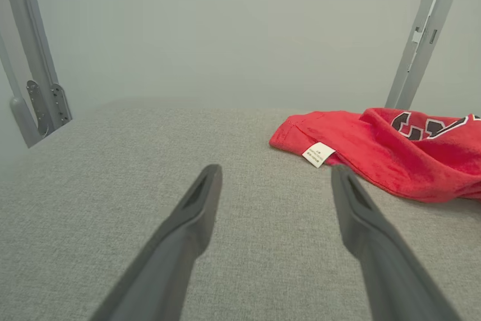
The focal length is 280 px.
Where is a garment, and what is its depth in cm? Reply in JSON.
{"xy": [436, 159], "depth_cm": 28.3}
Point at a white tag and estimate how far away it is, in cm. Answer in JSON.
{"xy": [319, 151], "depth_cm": 32.6}
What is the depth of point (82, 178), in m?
0.28
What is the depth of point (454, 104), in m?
0.80
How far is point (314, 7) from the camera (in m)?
0.67
